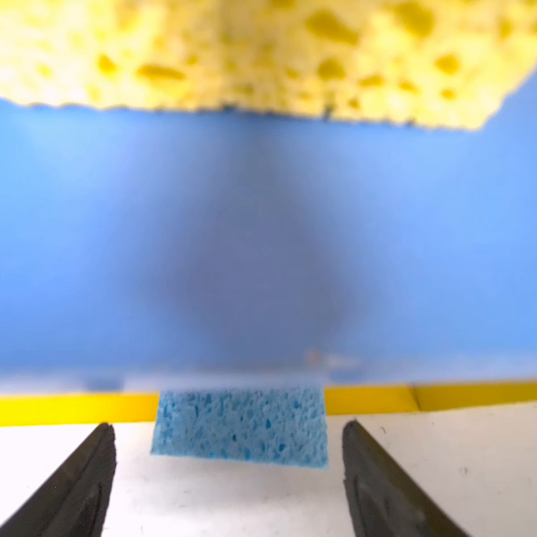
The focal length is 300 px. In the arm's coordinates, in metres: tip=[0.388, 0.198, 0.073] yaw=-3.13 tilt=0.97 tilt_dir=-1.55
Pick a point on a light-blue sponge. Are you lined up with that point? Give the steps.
Light-blue sponge: pixel (240, 437)
Spot straight below the gripper: (231, 439)
Gap right in the picture ≈ 0.004 m
Gap up in the picture ≈ 0.001 m
Picture right, in the arm's axes = (cos(yaw), sin(yaw)) = (cos(-3.13), sin(-3.13)) = (-1.000, -0.012)
Picture up, in the arm's axes = (-sin(yaw), cos(yaw)) = (0.012, -1.000)
Move = gap right · picture right + gap up · picture up = 0.004 · (-1.000, -0.012) + 0.001 · (0.012, -1.000) = (-0.004, -0.001) m
New position = tip + move = (0.388, 0.198) + (-0.004, -0.001) = (0.384, 0.197) m
Length of the move = √((-0.004)² + (-0.001)²) = 0.004 m
Lined up (within 0.02 m)? 0.004 < 0.02, so yes
